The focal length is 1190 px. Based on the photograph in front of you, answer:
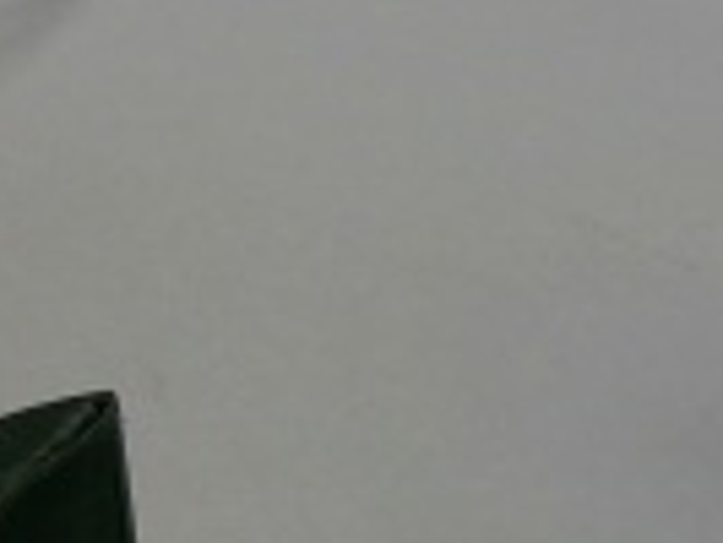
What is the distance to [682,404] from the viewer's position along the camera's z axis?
0.644 ft

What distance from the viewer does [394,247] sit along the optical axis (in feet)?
0.801

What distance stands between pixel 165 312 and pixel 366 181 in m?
0.053

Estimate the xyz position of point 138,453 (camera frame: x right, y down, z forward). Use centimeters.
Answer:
(-3.7, 3.2, 21.0)

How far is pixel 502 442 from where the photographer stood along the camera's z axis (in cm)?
19.8

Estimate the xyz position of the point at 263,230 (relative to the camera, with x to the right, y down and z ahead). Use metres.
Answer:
(-0.019, -0.008, 0.256)

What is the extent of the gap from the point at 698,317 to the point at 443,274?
0.168ft

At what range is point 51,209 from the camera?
0.275 metres

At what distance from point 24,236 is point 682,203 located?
0.459 ft

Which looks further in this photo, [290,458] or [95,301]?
[95,301]

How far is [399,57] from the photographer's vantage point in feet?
0.996

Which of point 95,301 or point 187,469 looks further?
point 95,301

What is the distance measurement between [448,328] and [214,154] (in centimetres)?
8.7

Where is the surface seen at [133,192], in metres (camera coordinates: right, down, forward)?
(-0.049, -0.017, 0.275)

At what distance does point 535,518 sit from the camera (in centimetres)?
18.3

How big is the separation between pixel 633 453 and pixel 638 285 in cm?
4.3

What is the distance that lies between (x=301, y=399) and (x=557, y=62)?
0.397ft

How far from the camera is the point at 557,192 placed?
249mm

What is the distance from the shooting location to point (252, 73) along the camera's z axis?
1.013ft

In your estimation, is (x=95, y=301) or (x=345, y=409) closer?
(x=345, y=409)

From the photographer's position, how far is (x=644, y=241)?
23.1cm
